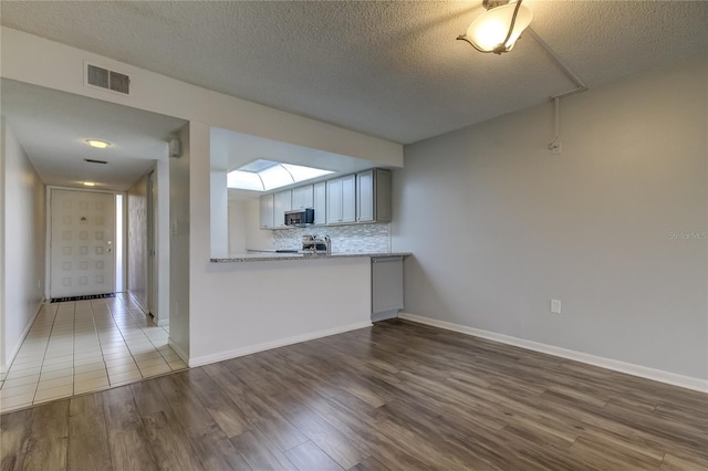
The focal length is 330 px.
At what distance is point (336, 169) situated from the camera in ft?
15.6

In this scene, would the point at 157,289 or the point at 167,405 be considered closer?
the point at 167,405

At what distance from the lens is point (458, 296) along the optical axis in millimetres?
3938

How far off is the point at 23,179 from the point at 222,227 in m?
2.11

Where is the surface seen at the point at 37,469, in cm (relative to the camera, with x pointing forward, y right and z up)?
(155, -150, -111)

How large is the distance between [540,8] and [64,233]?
788 centimetres

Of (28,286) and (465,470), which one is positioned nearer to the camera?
(465,470)

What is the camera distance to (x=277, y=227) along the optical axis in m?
6.89

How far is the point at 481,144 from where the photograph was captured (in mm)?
3730

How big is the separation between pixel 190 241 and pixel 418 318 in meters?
2.98

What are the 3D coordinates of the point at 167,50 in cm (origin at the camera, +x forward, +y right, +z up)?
(228, -130, 130)

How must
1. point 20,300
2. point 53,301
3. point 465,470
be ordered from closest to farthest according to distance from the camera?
point 465,470
point 20,300
point 53,301

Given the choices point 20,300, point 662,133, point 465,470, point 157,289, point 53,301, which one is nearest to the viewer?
point 465,470

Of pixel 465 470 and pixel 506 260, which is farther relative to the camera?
pixel 506 260

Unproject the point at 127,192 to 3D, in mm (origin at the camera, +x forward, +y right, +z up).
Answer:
(6590, -4571, 861)

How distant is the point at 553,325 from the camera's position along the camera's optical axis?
3.16 meters

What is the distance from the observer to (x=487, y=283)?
3.67 meters

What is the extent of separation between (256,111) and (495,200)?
2.68 meters

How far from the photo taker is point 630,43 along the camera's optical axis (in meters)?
2.25

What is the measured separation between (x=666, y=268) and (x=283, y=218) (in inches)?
223

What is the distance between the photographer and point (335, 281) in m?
3.86

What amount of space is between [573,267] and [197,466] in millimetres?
3264

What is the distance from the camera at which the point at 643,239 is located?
8.71 feet
